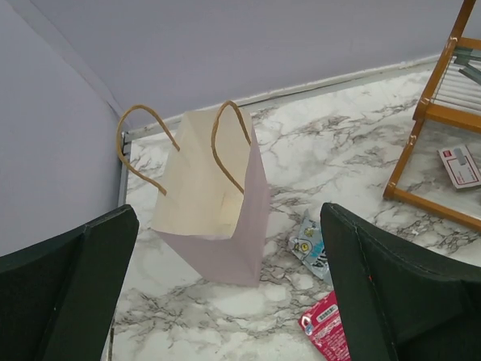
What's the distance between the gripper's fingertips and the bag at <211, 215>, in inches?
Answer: about 14.4 inches
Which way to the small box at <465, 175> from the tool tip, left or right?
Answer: right
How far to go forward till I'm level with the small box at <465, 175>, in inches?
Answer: about 7.9 inches
